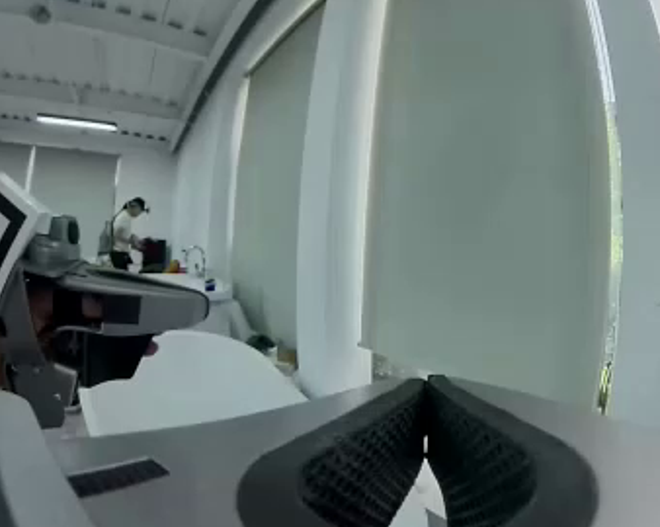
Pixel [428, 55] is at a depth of 33.6 inches.
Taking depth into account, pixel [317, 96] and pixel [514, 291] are 41.8 inches apart.
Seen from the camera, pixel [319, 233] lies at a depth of 43.3 inches.
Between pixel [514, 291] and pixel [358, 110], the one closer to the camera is pixel [514, 291].
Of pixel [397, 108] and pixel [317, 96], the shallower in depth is pixel [397, 108].
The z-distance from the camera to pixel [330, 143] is 41.1 inches.
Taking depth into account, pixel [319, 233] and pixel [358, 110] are 20.0 inches apart.
